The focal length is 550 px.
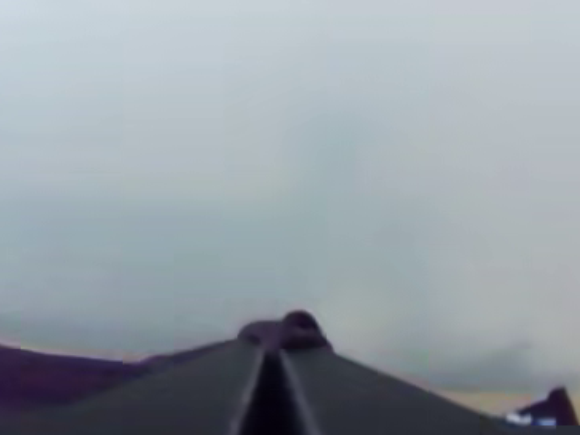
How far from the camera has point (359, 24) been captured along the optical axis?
16.81 inches

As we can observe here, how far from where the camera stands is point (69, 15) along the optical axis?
42.6 cm

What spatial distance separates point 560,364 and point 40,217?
667 mm

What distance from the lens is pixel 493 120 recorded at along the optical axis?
46.8cm

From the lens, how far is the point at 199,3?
1.383 ft

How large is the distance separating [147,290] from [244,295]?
0.11 m

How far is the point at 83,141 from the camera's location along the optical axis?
497 mm

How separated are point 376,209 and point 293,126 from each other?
118mm

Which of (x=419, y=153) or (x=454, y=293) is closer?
(x=419, y=153)

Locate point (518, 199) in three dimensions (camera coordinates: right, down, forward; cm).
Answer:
(22.9, -1.7, 51.5)

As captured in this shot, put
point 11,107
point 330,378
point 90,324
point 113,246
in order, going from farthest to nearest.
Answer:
point 90,324 > point 113,246 > point 11,107 > point 330,378

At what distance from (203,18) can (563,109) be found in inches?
13.13

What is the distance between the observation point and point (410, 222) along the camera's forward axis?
0.53 metres

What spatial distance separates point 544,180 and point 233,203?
12.15 inches

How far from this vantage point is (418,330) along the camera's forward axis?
616 mm

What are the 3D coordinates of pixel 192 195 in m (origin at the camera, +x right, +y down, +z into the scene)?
(-0.095, -0.022, 0.527)

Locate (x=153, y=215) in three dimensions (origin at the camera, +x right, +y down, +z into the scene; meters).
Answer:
(-0.138, -0.001, 0.543)

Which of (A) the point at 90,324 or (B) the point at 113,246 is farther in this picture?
(A) the point at 90,324

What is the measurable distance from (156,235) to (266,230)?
0.12 m

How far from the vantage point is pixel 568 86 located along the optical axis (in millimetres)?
445

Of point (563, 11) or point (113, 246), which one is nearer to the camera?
point (563, 11)

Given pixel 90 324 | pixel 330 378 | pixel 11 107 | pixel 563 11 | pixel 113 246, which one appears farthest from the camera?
pixel 90 324

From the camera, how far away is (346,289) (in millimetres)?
583
